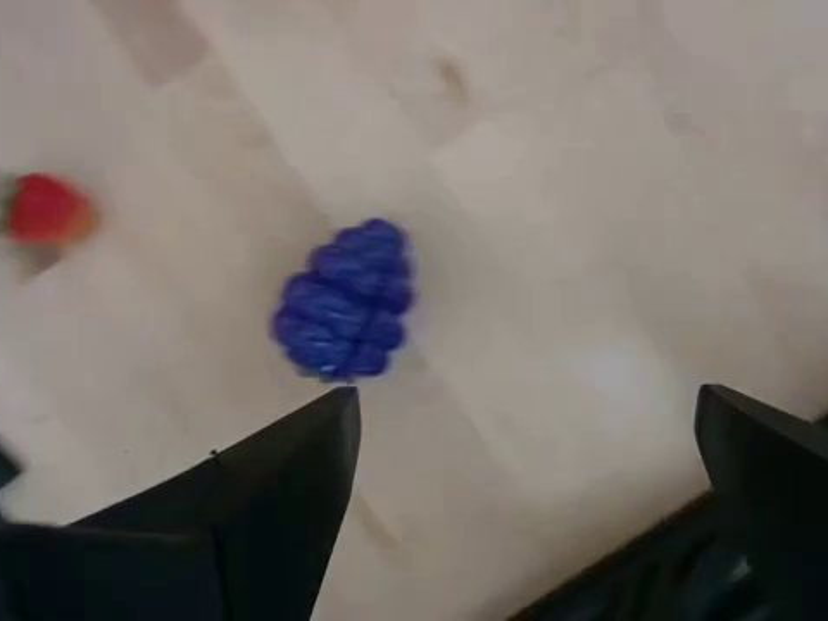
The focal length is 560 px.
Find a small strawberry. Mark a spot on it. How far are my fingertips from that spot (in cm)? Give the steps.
Where the fingertips would meet: pixel (527, 409), depth ≈ 10.9 cm
Small strawberry: pixel (47, 221), depth ≈ 20.5 cm
Forward = object depth − fingertip depth = 20.5 − 10.9 = 9.6 cm
Right of the fingertips ≈ -16.8 cm
Down from the fingertips ≈ -5.3 cm
Straight-line distance = √(forward² + right² + down²) = √(9.6² + (-16.8)² + (-5.3)²) = 20.1 cm
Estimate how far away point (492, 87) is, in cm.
22.5
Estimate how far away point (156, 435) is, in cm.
23.2
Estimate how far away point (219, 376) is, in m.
0.23
